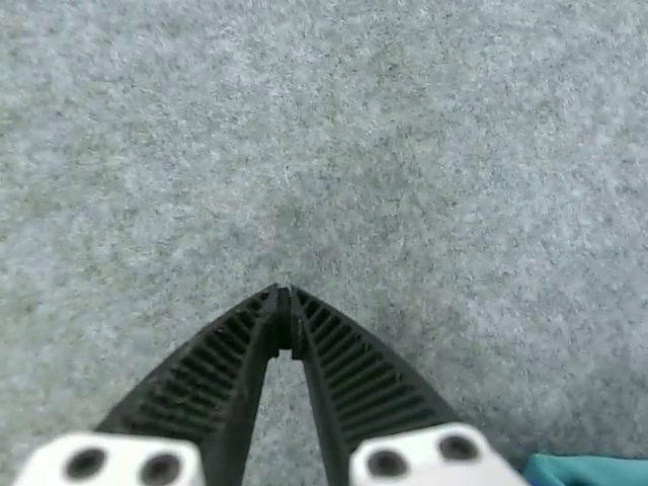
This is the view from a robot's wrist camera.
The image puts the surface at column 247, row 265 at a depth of 165 mm.
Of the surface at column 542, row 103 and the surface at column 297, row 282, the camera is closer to the surface at column 297, row 282.
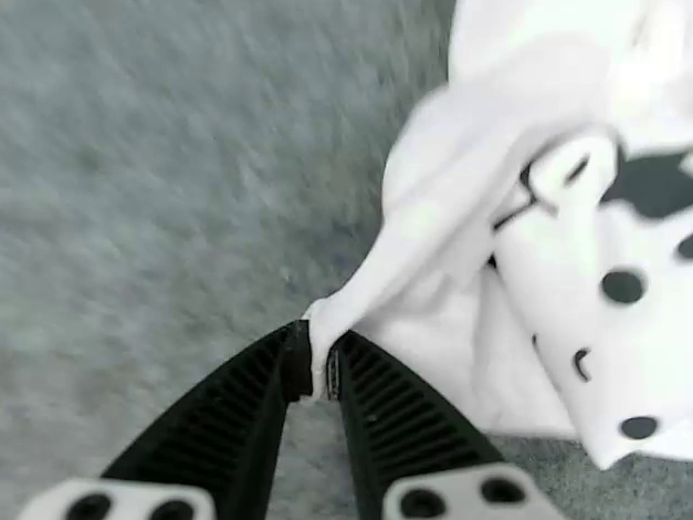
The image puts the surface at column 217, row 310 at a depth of 161 mm.
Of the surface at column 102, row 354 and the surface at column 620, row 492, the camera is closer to the surface at column 102, row 354.
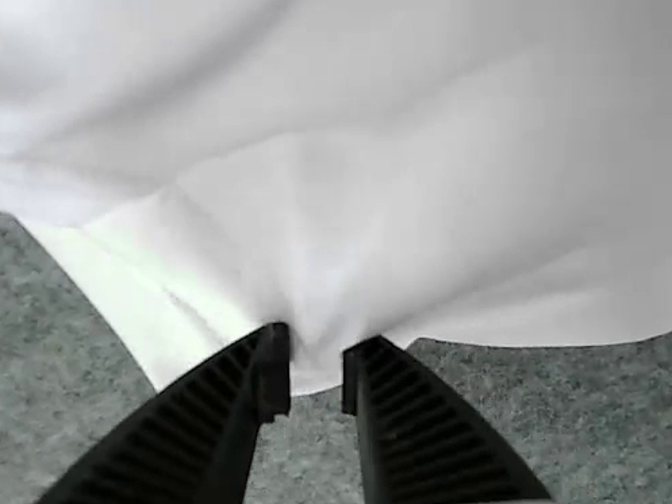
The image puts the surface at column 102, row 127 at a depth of 112 mm.
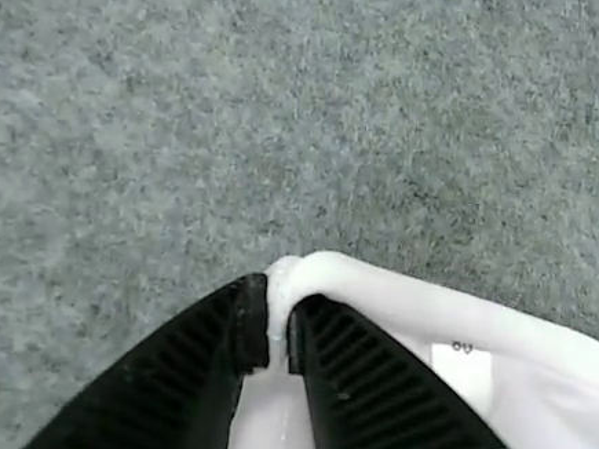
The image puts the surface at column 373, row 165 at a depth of 163 mm.
